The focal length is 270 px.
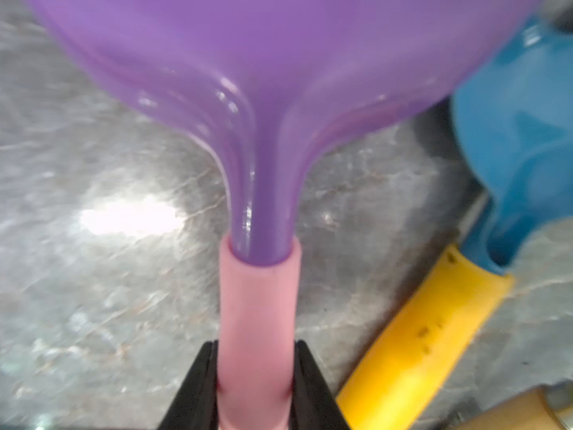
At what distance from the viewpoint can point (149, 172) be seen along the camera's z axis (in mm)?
74

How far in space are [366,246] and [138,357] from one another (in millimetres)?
105

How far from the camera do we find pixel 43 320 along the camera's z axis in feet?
0.313

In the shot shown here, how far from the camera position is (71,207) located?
0.075 meters

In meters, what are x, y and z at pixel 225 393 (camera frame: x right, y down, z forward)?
(-0.016, 0.042, 0.067)

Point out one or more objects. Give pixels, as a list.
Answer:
- purple rake (254,288)

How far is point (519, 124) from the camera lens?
0.259 ft

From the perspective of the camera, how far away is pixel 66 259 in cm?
8.4

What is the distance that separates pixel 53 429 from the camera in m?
0.131

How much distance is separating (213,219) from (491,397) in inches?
6.67

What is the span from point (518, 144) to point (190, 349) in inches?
5.12

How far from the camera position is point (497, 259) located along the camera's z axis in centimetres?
8.9

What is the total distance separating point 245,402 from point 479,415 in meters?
0.139

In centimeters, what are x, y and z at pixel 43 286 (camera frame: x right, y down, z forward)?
(-8.9, 2.4, 8.7)

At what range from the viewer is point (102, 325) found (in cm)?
10.0

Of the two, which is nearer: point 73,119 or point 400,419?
point 73,119

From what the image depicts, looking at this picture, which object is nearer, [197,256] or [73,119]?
[73,119]

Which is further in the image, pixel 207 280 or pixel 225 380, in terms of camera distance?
pixel 207 280
